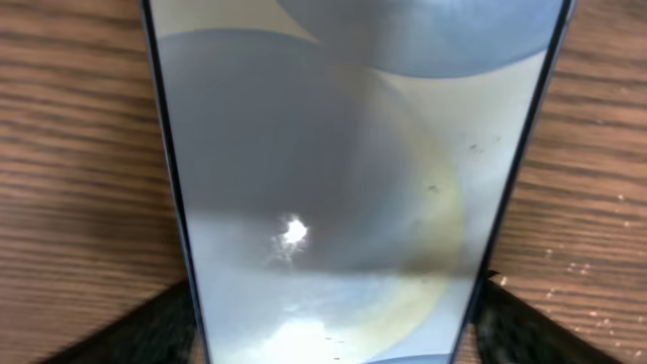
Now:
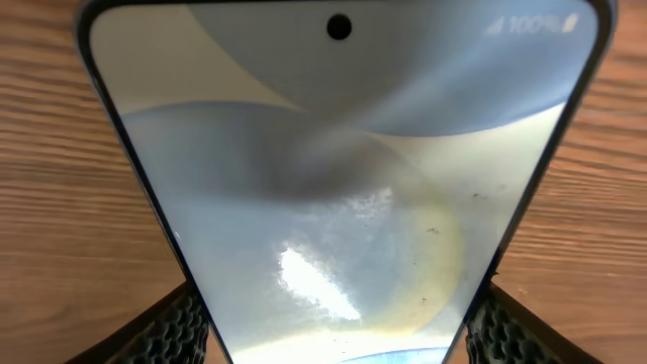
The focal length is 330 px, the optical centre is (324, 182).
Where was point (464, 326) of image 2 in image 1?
on the gripper
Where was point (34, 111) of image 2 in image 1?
[75, 136]
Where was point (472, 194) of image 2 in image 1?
moved
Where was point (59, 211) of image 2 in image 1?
[77, 274]
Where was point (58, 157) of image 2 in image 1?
[90, 198]
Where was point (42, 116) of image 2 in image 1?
[83, 143]
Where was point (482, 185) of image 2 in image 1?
moved
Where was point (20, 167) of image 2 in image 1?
[42, 211]
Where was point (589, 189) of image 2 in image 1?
out of view
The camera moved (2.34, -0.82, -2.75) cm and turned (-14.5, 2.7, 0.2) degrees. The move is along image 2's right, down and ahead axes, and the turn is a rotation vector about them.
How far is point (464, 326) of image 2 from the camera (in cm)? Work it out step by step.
Same point in image 1: it moves with the camera, so can't triangulate
Depth by eye ≈ 9.6 cm
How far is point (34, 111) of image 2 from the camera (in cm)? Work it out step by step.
Same point in image 1: (75, 136)
Lens distortion: small
Without the rotation = (75, 136) rotated by (14.5, -2.7, -0.2) degrees = (30, 43)
Shift in y = 43 - 111 = -68 px
Pixels from centre = 43 - 182 = -139 px
Depth = (focal length × move down - pixels from centre × move ahead) / shift = (330 × (-0.82) - (-139) × (-2.75)) / (-68) = (-270.6 - 382.25) / (-68) = -652.85 / (-68) = 9.6 cm
